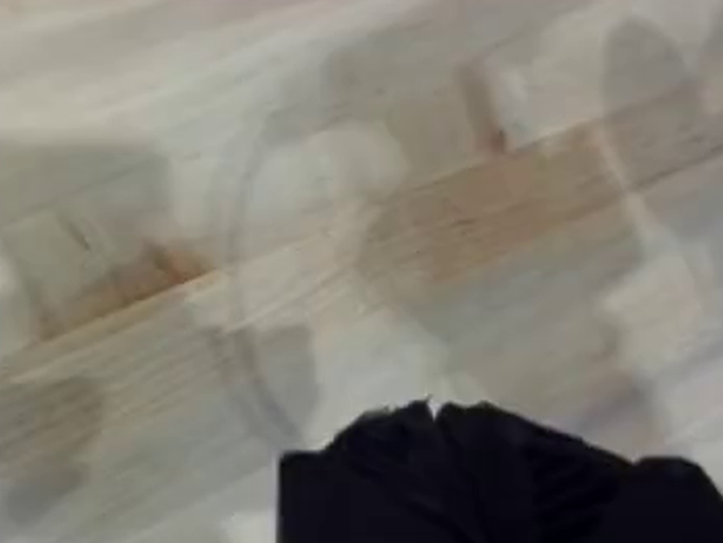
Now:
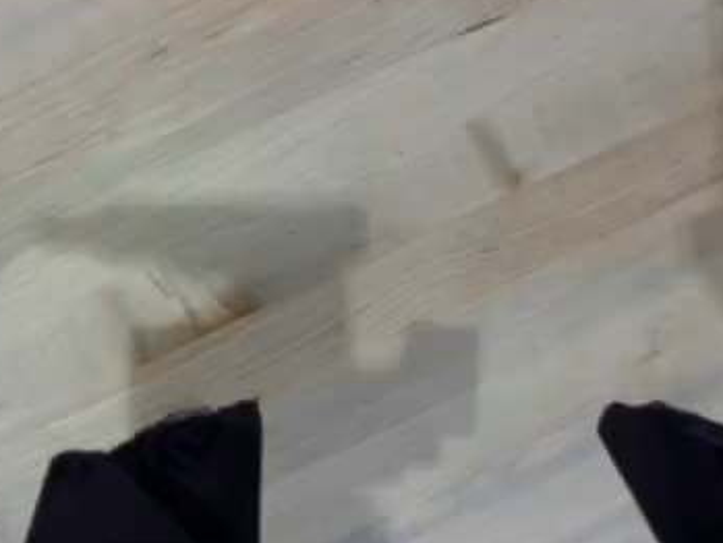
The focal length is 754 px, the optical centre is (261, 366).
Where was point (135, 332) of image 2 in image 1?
[36, 291]
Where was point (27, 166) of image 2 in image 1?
out of view
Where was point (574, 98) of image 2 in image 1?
[563, 57]
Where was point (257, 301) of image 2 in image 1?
[201, 264]
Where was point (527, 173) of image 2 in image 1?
[511, 136]
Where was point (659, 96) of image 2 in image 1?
[639, 69]
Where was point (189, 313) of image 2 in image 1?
[113, 273]
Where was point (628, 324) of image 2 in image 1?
[590, 317]
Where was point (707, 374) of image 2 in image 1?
[653, 373]
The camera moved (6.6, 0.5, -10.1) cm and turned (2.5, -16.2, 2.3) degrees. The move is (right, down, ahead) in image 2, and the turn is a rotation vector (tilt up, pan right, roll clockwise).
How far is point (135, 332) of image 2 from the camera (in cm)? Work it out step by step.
Same point in image 1: (36, 291)
Lens distortion: small
With the camera's turn undone = (36, 291) rotated by (-2.5, 16.2, -2.3) degrees = (254, 331)
Shift in x = 254 − 135 = 119 px
Pixels from centre = 254 − 261 = -7 px
Depth = (focal length × move right − pixels from centre × move ahead) / shift = (754 × 6.6 − (-7) × (-10.1)) / 119 = (4976.4 − 70.7) / 119 = 4905.7 / 119 = 41.2 cm
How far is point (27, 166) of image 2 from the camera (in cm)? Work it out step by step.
Same point in image 1: out of view, so can't triangulate
Estimated depth ≈ 39.9 cm
